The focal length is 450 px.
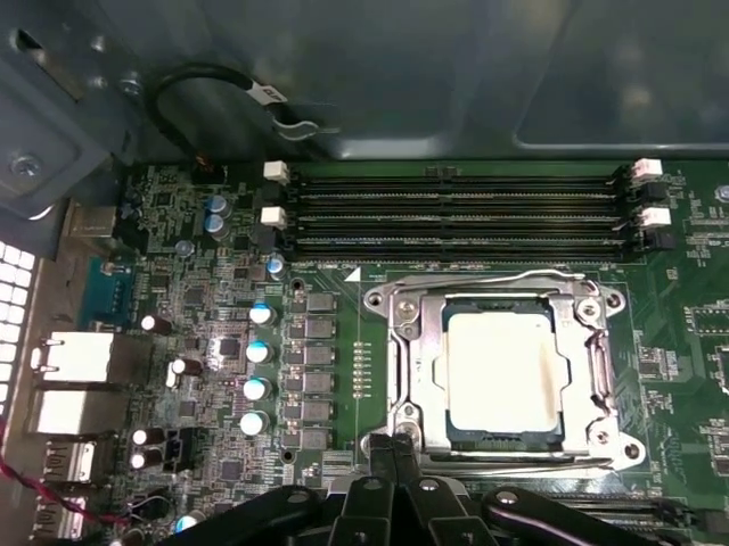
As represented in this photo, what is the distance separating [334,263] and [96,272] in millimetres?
96

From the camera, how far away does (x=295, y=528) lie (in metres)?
0.101

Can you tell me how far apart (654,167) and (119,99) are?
0.645 ft

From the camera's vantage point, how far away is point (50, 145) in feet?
0.431

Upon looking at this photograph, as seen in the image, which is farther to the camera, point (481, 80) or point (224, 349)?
point (224, 349)

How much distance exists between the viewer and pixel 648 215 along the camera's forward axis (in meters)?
0.169

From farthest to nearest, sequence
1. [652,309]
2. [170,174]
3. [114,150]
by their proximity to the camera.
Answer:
[170,174]
[652,309]
[114,150]

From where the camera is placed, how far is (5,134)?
0.394ft

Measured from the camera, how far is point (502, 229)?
0.607 feet

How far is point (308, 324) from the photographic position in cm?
17.4

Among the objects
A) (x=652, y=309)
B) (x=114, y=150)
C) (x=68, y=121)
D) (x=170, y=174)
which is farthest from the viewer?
(x=170, y=174)

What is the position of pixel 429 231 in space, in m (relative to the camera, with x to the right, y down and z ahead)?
(0.027, -0.019, 0.187)

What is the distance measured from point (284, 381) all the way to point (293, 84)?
0.110 metres

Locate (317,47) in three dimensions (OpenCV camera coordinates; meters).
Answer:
(-0.015, -0.072, 0.139)

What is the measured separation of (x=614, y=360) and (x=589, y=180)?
7.4 centimetres

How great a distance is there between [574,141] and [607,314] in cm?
7.2

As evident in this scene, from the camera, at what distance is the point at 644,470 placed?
0.529ft

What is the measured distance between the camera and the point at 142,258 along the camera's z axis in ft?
0.627

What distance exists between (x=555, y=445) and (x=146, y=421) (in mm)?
154

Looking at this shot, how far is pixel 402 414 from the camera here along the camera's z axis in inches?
6.56

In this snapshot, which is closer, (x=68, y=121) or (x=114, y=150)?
(x=68, y=121)

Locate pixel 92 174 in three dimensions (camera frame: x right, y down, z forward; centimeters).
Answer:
(-10.7, -4.1, 17.5)
